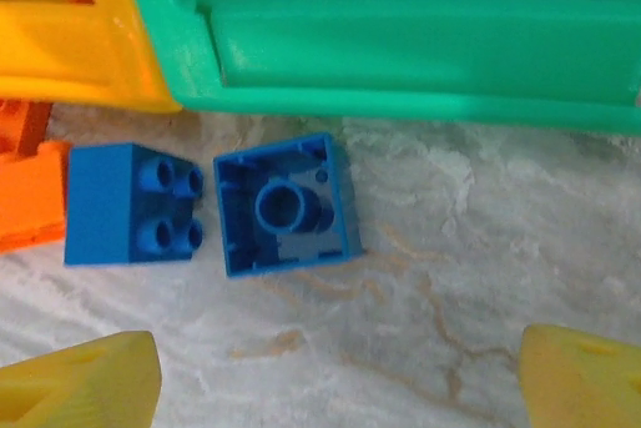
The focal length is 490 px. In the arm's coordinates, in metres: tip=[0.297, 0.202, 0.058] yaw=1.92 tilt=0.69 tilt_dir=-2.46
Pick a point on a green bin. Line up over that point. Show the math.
Green bin: pixel (432, 55)
Where the gripper would land: (377, 326)
Offset right in the picture ≈ 0.020 m
Offset up in the picture ≈ 0.059 m
Picture right, in the arm's axes = (cos(yaw), sin(yaw)) = (cos(1.92), sin(1.92)) = (-0.342, 0.940)
Picture up, in the arm's axes = (-sin(yaw), cos(yaw)) = (-0.940, -0.342)
Move = offset right * picture right + offset up * picture up = 0.020 * (-0.342, 0.940) + 0.059 * (-0.940, -0.342) = (-0.062, -0.001) m
New position = tip + move = (0.297, 0.202) + (-0.062, -0.001) = (0.235, 0.201) m
Distance to move = sqrt((-0.062)^2 + (-0.001)^2) = 0.062 m
Lined up before the move (within 0.02 m)? 0.062 >= 0.02, so no
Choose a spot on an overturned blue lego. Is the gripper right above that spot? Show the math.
Overturned blue lego: pixel (286, 207)
Where the gripper would land: (377, 326)
Offset right in the picture ≈ -0.022 m
Offset up in the picture ≈ 0.031 m
Picture right, in the arm's axes = (cos(yaw), sin(yaw)) = (cos(1.92), sin(1.92)) = (-0.342, 0.940)
Picture up, in the arm's axes = (-sin(yaw), cos(yaw)) = (-0.940, -0.342)
Move = offset right * picture right + offset up * picture up = -0.022 * (-0.342, 0.940) + 0.031 * (-0.940, -0.342) = (-0.022, -0.031) m
New position = tip + move = (0.297, 0.202) + (-0.022, -0.031) = (0.275, 0.171) m
Distance to move = sqrt((-0.022)^2 + (-0.031)^2) = 0.038 m
Lined up (within 0.02 m)? 0.038 >= 0.02, so no
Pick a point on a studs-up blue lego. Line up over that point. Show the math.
Studs-up blue lego: pixel (130, 205)
Where the gripper would land: (377, 326)
Offset right in the picture ≈ -0.056 m
Offset up in the picture ≈ 0.032 m
Picture right, in the arm's axes = (cos(yaw), sin(yaw)) = (cos(1.92), sin(1.92)) = (-0.342, 0.940)
Picture up, in the arm's axes = (-sin(yaw), cos(yaw)) = (-0.940, -0.342)
Move = offset right * picture right + offset up * picture up = -0.056 * (-0.342, 0.940) + 0.032 * (-0.940, -0.342) = (-0.011, -0.064) m
New position = tip + move = (0.297, 0.202) + (-0.011, -0.064) = (0.286, 0.138) m
Distance to move = sqrt((-0.011)^2 + (-0.064)^2) = 0.065 m
Lined up before the move (within 0.02 m)? 0.065 >= 0.02, so no
